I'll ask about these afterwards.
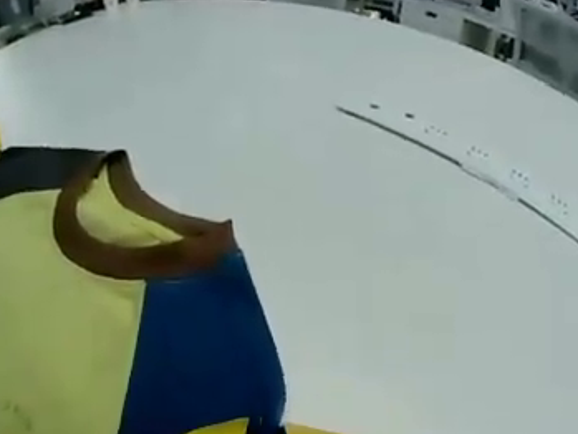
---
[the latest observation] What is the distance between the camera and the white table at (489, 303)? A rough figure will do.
155 mm
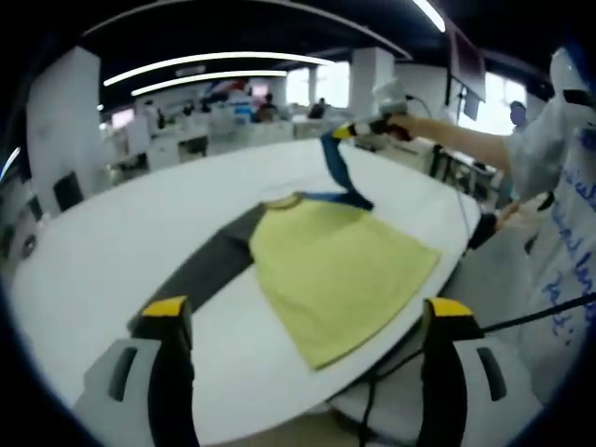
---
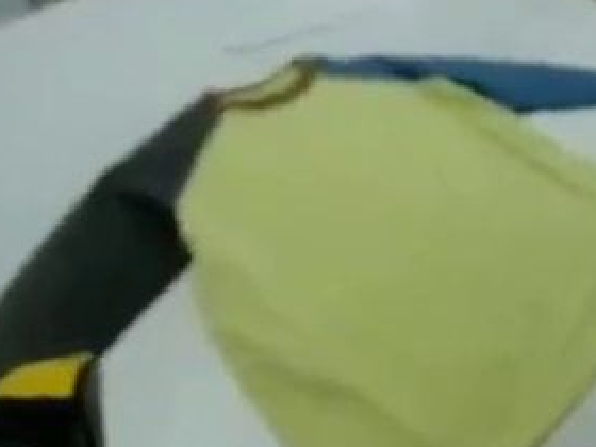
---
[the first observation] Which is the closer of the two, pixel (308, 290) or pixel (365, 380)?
Pixel (365, 380)
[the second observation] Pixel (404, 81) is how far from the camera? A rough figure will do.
3764 mm
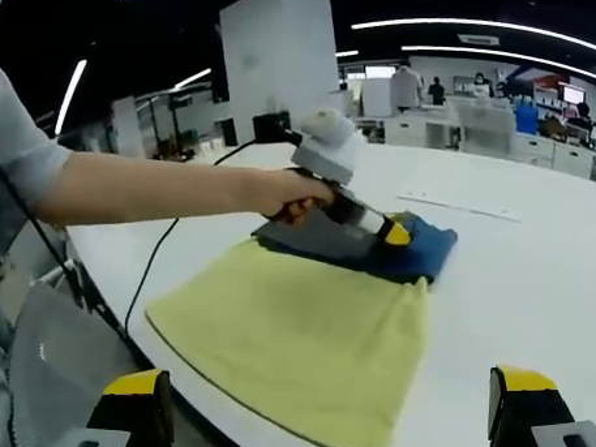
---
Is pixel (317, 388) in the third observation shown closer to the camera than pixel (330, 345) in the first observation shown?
No
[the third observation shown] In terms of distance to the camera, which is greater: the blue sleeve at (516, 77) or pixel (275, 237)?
The blue sleeve at (516, 77)
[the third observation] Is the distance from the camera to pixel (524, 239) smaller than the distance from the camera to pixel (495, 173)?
Yes
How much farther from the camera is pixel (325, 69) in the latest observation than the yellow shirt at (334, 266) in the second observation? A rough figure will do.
2757 mm
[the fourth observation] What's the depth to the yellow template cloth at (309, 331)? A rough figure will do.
294 mm
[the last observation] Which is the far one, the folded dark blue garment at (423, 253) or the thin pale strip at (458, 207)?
The thin pale strip
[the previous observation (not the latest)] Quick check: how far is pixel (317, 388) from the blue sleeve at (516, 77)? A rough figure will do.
432 mm
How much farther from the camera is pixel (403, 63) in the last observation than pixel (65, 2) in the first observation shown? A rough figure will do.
1315 mm
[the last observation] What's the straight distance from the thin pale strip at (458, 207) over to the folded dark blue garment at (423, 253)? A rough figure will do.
234 mm
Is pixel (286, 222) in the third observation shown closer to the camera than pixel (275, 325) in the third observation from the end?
No
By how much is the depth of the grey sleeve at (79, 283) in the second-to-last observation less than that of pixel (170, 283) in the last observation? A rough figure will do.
119 mm
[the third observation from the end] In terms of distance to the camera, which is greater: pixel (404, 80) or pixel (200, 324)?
Pixel (404, 80)
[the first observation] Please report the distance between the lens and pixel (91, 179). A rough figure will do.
212 mm
